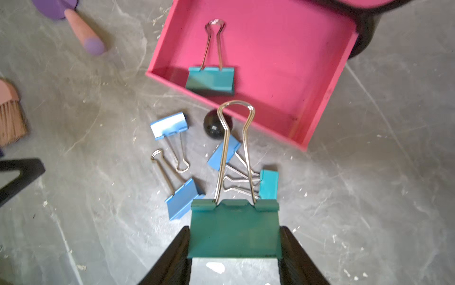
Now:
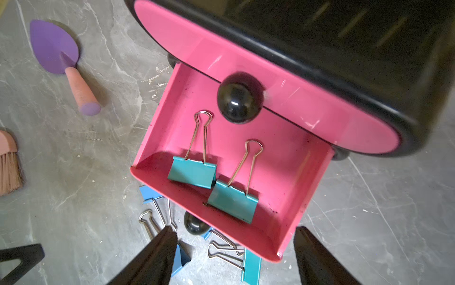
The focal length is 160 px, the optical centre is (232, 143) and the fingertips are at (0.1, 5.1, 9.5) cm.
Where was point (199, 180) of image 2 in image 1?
[218, 84]
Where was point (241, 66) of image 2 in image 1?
out of view
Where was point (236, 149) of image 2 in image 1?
[254, 54]
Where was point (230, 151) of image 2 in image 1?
[247, 57]
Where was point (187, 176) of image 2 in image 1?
[205, 83]
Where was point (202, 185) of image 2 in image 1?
[222, 87]
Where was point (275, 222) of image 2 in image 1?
[297, 125]
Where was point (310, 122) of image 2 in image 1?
out of view
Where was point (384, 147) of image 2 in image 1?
out of view
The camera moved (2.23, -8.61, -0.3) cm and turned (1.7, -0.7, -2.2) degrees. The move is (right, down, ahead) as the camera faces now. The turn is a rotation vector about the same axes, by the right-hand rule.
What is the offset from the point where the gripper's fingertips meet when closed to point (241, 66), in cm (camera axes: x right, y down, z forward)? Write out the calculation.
In image 1: out of view, so can't triangulate
Depth ≈ 9.3 cm
Right of the camera ≈ 0.5 cm
Down from the camera ≈ -4.2 cm
From the fingertips = (right, down, depth) − fingertips = (0.5, -4.2, 9.3) − (0.1, 5.1, 9.5) = (0.4, -9.3, -0.2) cm
Would the fingertips close on that exact spot? no
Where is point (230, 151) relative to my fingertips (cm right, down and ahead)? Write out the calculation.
In image 1: (247, 57)
Lens distortion: small, but non-square pixels can throw off triangulation
Depth ≈ 18.4 cm
Right of the camera = (x − centre x) × depth ÷ focal length = (230 − 232) × 18.4 ÷ 160 = -0.2 cm
Down from the camera = (y − centre y) × depth ÷ focal length = (151 − 143) × 18.4 ÷ 160 = 0.9 cm
From the fingertips = (right, down, depth) − fingertips = (-0.2, 0.9, 18.4) − (0.1, 5.1, 9.5) = (-0.3, -4.2, 8.9) cm
Would the fingertips close on that exact spot? no
